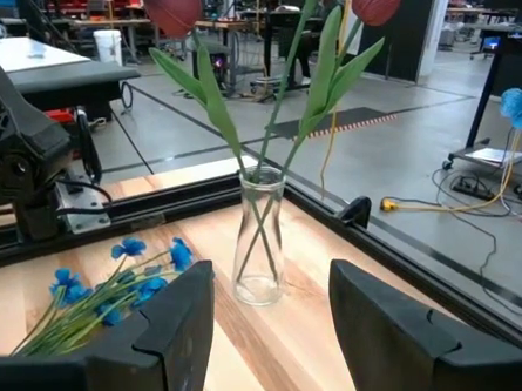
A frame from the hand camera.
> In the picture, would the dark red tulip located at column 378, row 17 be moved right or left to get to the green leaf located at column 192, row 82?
left
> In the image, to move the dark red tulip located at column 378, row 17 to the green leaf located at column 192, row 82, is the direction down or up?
down
